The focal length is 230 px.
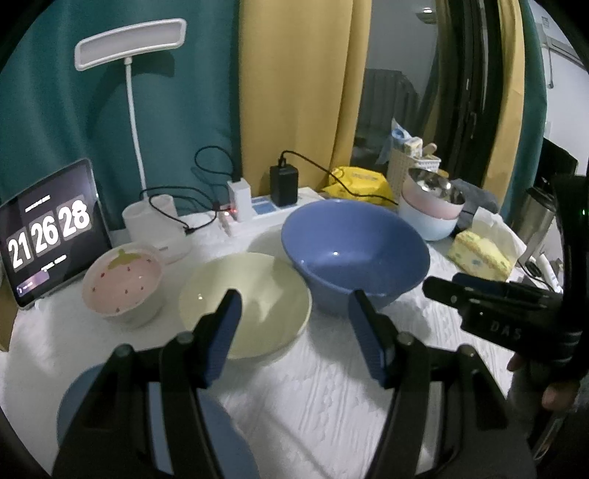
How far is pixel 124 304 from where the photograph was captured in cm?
23.0

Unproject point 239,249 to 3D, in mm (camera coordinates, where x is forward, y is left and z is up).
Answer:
(340, 83, -17)

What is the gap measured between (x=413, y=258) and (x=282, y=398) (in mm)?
206

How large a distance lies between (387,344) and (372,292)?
20.0 cm

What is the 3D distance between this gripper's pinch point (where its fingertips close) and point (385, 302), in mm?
104

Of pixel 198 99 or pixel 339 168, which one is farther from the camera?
pixel 339 168

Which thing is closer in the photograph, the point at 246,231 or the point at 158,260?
the point at 158,260

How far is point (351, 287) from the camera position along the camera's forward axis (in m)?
0.269

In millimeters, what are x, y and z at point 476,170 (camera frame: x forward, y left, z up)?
(781, -881, 322)

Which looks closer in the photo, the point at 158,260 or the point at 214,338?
the point at 214,338

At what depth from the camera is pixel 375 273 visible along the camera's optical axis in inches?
11.24

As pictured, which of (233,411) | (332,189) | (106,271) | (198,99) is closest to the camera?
(233,411)

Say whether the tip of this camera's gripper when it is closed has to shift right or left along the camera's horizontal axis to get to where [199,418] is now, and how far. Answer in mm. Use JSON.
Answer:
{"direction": "left", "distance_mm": 25}

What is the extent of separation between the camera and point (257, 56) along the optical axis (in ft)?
0.847

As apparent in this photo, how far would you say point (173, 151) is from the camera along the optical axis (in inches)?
12.57

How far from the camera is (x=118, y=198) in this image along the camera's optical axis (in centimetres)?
32.1

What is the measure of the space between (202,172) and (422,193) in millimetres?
371

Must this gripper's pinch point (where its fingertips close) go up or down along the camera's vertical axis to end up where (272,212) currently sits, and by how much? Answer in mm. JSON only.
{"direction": "up", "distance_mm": 78}

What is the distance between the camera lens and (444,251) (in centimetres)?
33.9

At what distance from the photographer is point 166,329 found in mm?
217

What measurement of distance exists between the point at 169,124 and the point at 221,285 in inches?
10.51

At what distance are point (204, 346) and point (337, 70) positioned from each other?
41.5 cm

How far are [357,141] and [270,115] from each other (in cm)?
51.2

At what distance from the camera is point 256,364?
17.1 centimetres

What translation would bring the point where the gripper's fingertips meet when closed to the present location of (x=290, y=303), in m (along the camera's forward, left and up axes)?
(0.098, 0.002, -0.033)

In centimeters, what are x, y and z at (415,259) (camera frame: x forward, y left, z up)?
(23.3, -14.0, -2.5)

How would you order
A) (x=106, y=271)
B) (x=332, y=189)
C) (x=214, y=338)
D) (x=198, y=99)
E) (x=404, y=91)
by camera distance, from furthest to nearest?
(x=404, y=91)
(x=332, y=189)
(x=198, y=99)
(x=106, y=271)
(x=214, y=338)
